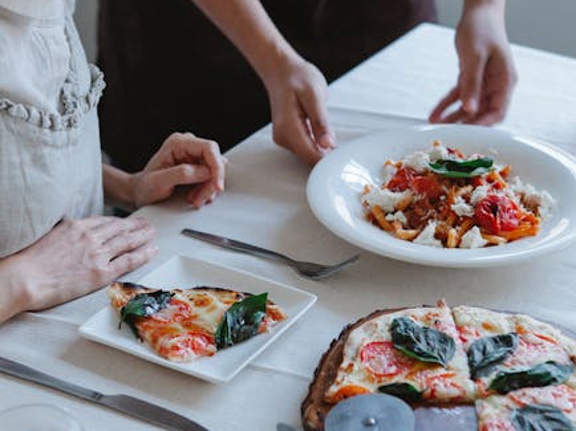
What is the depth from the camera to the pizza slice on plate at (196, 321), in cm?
115.1
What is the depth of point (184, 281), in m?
1.161
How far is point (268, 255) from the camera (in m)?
1.320
